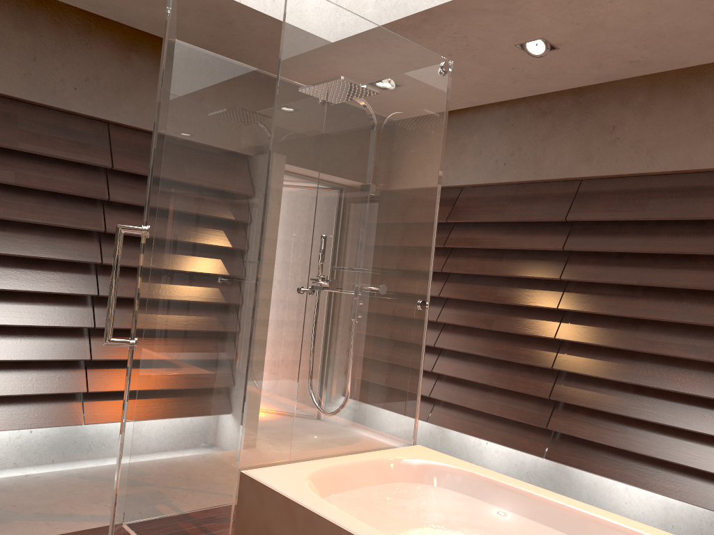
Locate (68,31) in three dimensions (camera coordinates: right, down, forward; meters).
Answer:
(-1.64, -1.35, 3.53)

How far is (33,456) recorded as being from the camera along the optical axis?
3.60 meters

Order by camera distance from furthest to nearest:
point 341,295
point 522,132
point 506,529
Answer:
point 522,132, point 341,295, point 506,529

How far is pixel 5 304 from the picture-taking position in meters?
3.36

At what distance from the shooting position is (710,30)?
9.36 ft

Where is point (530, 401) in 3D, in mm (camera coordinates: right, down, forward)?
(1146, 884, 4074)

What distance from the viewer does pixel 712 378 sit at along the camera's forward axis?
3.27 metres

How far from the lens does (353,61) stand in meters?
2.37

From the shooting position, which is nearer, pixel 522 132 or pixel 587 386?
pixel 587 386

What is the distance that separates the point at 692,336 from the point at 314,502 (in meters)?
2.50

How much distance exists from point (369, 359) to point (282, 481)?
0.64 metres

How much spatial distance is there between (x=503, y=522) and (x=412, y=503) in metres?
0.32

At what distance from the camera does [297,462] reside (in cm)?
228

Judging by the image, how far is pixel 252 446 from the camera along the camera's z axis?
214 cm

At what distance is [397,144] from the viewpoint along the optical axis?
254 cm

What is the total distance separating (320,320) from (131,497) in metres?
1.30

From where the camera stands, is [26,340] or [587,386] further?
[587,386]

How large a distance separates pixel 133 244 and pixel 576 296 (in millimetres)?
2781

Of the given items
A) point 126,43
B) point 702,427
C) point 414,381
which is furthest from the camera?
point 126,43

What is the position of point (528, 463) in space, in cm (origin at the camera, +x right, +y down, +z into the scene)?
(116, 132, 416)

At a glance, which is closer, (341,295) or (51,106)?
(341,295)

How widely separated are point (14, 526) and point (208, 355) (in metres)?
1.06

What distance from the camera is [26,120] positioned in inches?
135
